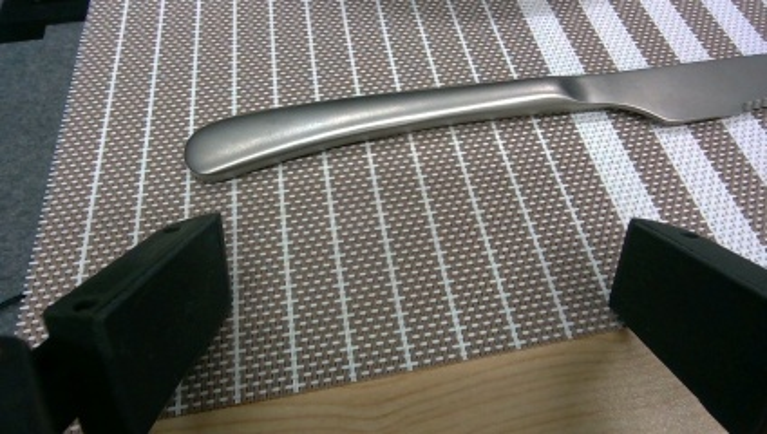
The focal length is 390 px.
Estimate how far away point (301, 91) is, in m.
0.122
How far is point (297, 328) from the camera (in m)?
0.092
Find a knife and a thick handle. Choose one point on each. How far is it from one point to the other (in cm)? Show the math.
Knife: pixel (700, 91), depth ≈ 12.0 cm
Thick handle: pixel (252, 140), depth ≈ 10.8 cm
Gap across the image ≈ 13.5 cm
Depth gap = 12.0 - 10.8 = 1.2 cm
Distance = √(gap across the image² + depth gap²) = √(13.5² + 1.2²) = 13.6 cm
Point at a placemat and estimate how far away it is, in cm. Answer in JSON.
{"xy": [424, 241], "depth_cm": 10.1}
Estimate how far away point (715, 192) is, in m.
0.109
